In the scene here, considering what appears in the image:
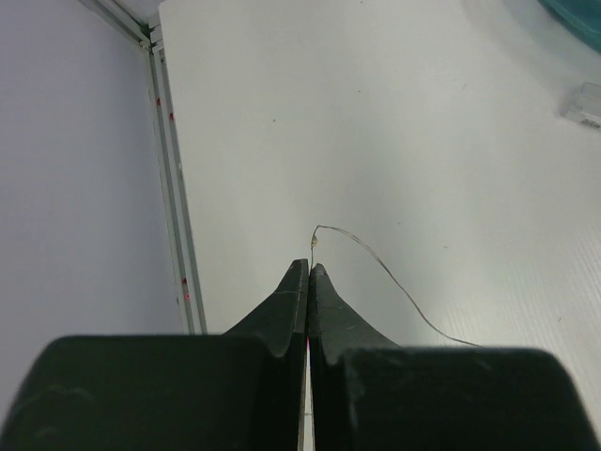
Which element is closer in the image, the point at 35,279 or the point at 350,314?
the point at 350,314

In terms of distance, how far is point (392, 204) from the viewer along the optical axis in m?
0.40

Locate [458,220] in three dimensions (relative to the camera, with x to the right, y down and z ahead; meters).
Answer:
(0.159, -0.006, 0.378)

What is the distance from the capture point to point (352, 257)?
40.7 cm

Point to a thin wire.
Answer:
[382, 265]

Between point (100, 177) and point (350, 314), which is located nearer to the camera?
point (350, 314)

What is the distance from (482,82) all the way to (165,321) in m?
0.48

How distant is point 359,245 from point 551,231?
0.19 metres

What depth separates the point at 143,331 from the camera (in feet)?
1.46

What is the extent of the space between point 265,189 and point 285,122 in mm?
89

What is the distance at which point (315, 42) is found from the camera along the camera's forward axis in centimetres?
47.2

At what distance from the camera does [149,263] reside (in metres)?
0.49

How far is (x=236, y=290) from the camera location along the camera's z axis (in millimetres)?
446

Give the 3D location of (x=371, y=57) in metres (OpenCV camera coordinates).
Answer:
(0.080, -0.204, 0.442)

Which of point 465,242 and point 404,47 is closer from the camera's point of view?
point 465,242

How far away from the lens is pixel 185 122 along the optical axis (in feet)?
1.70

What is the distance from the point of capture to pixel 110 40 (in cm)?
55.2

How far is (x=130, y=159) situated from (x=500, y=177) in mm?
473
